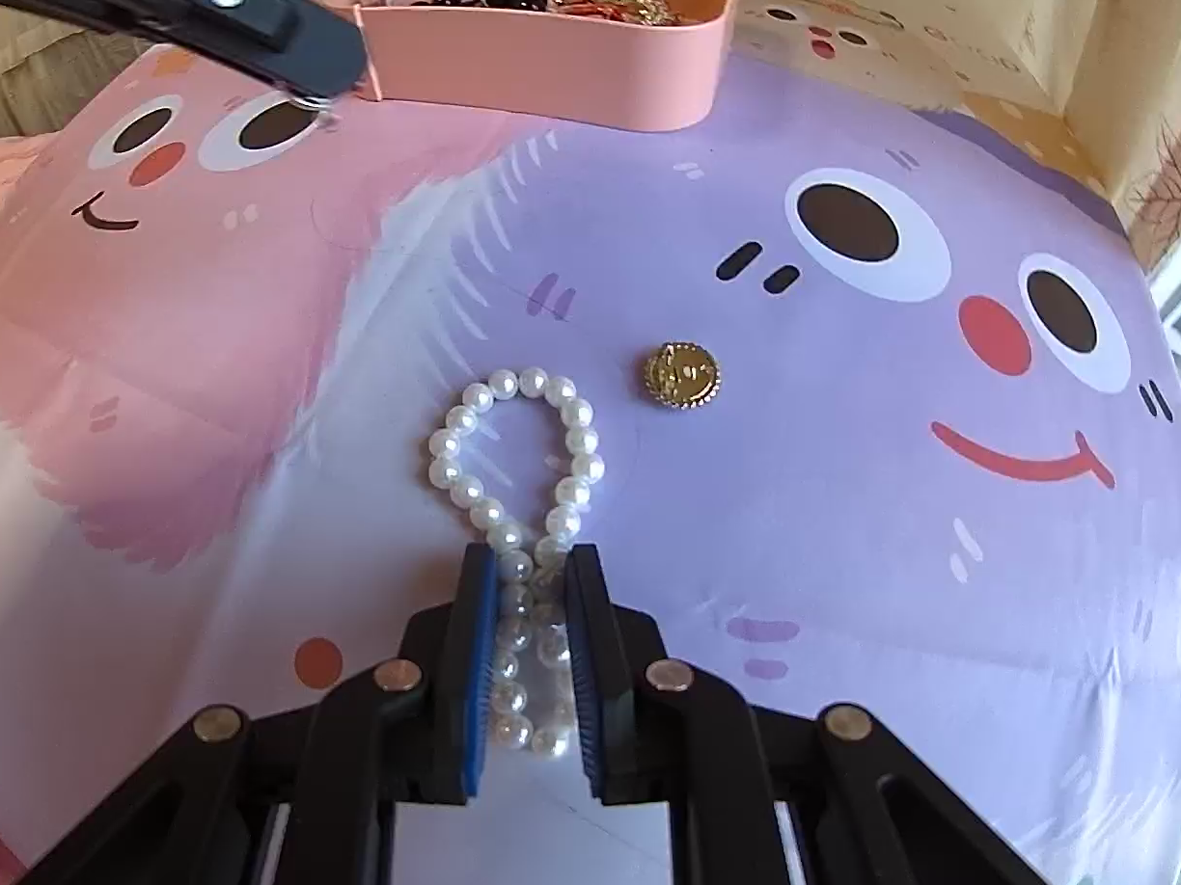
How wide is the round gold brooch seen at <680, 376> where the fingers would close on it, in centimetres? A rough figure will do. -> Around 2 centimetres across.
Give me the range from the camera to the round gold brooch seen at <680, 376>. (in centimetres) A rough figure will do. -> Around 15 centimetres.
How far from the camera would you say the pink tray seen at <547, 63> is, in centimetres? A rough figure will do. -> About 20 centimetres from the camera.
